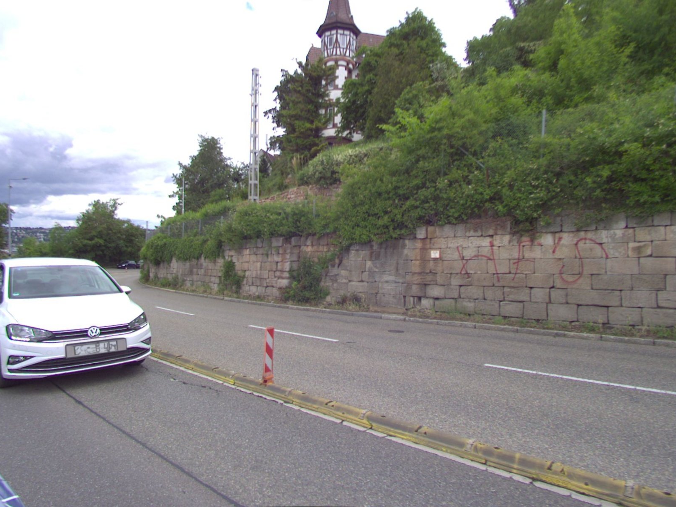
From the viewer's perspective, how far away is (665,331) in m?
7.85

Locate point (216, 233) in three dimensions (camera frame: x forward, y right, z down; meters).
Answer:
(18.28, -5.37, -0.85)

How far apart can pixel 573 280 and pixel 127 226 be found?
81181mm

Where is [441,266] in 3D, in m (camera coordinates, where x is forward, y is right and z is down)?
(10.62, 2.54, 0.31)

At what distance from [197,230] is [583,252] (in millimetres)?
17429

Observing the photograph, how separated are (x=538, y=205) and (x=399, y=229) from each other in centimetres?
345

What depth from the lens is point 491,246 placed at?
9.88 metres

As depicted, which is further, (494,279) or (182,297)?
(182,297)

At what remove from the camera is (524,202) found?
939 centimetres

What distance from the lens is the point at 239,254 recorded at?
17183 millimetres

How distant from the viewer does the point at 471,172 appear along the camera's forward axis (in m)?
10.7

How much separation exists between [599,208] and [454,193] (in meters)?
2.99

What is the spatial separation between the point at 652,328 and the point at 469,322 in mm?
3228

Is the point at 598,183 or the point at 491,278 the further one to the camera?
the point at 491,278

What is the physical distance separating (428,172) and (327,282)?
4406mm

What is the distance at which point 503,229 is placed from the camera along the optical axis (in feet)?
32.0

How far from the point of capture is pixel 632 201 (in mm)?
8402

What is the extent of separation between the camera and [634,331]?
8120 millimetres

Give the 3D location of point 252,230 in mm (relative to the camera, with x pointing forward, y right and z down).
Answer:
(16136, -3324, -877)

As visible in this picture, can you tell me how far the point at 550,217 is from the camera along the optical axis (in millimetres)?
9047

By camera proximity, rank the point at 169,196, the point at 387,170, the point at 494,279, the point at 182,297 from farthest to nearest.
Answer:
1. the point at 169,196
2. the point at 182,297
3. the point at 387,170
4. the point at 494,279

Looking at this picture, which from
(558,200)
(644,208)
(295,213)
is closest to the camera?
(644,208)

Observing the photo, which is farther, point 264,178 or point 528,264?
point 264,178
